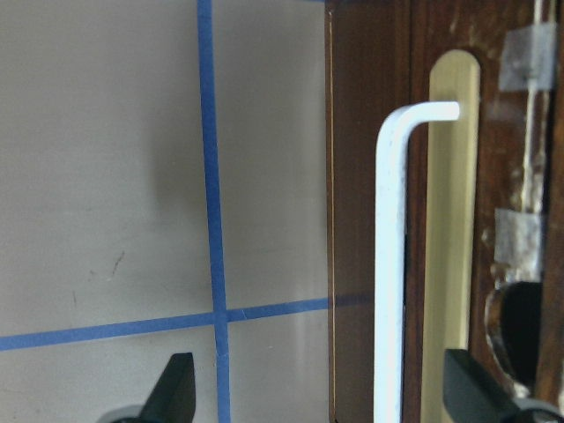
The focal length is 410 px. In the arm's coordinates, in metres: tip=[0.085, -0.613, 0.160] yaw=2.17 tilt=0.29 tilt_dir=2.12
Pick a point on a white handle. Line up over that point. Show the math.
White handle: pixel (398, 125)
Going straight down, the gripper lands at: (242, 262)
Gap right in the picture ~ 0.037 m
Gap up in the picture ~ 0.090 m
Picture right, in the arm's axes = (cos(yaw), sin(yaw)) = (cos(2.17), sin(2.17)) = (-0.564, 0.826)
Picture up, in the arm's axes = (-sin(yaw), cos(yaw)) = (-0.826, -0.564)
Move = gap right * picture right + gap up * picture up = 0.037 * (-0.564, 0.826) + 0.090 * (-0.826, -0.564) = (-0.095, -0.020) m
New position = tip + move = (0.085, -0.613) + (-0.095, -0.020) = (-0.010, -0.633) m
Distance to move = sqrt((-0.095)**2 + (-0.020)**2) = 0.097 m
Lined up already (within 0.02 m)? 0.097 >= 0.02, so no
